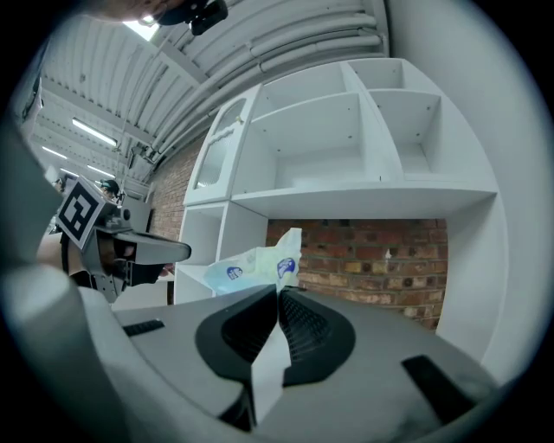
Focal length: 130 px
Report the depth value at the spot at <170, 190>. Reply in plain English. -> The scene depth at the spot at <170, 190> is 144.1 centimeters.
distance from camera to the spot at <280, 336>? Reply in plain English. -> The depth of the spot at <280, 336> is 41.5 centimeters.
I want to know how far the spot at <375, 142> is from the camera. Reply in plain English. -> Measured from the camera, the spot at <375, 142> is 24.9 centimeters away.
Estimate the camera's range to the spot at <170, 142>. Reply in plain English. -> The photo places the spot at <170, 142> at a depth of 151.6 centimeters.
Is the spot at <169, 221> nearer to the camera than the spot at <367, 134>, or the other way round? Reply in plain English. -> Looking at the spot at <367, 134> and the spot at <169, 221>, what sits nearer the lens is the spot at <367, 134>.
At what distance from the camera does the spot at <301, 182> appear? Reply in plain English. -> Along the camera's viewing axis, the spot at <301, 182> is 53.9 centimeters out.
